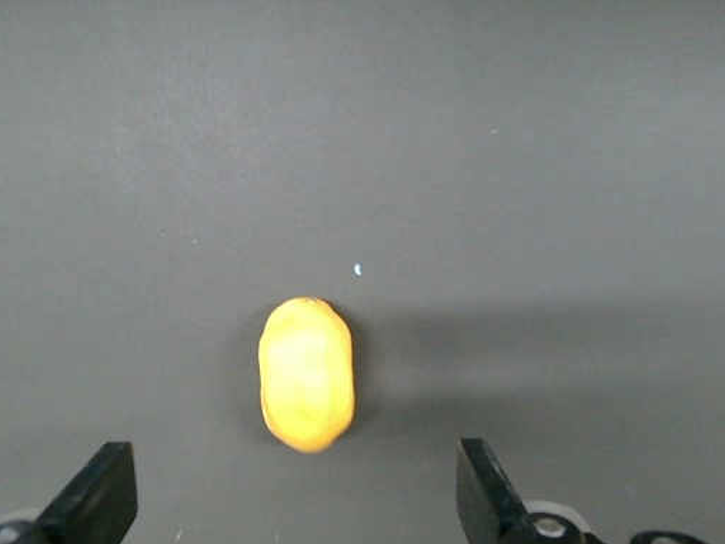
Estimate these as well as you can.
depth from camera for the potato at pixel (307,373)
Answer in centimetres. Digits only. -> 31.4
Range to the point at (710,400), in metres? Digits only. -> 0.378
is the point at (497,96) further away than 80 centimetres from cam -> no
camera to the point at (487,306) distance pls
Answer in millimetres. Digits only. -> 365
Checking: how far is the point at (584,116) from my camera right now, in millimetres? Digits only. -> 354
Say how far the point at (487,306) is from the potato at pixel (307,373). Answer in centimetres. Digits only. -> 12.8
